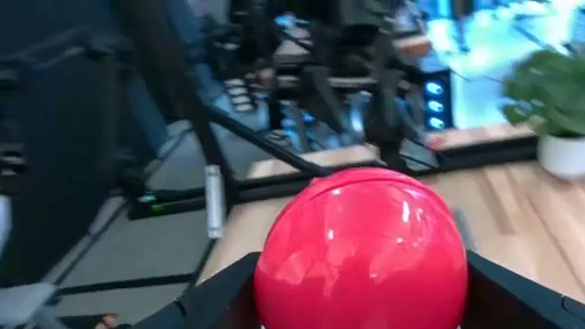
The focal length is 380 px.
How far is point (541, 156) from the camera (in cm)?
68.3
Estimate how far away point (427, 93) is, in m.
2.37
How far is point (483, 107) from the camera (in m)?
2.81
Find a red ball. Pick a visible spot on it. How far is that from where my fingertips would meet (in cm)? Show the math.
Where the fingertips would meet: at (366, 271), depth ≈ 10.9 cm
Red ball: at (361, 269), depth ≈ 8.1 cm
Forward = object depth − fingertip depth = 8.1 − 10.9 = -2.8 cm
Right of the fingertips ≈ -0.4 cm
Down from the fingertips ≈ -0.5 cm
Straight-line distance = √(forward² + right² + down²) = √((-2.8)² + (-0.4)² + (-0.5)²) = 2.9 cm
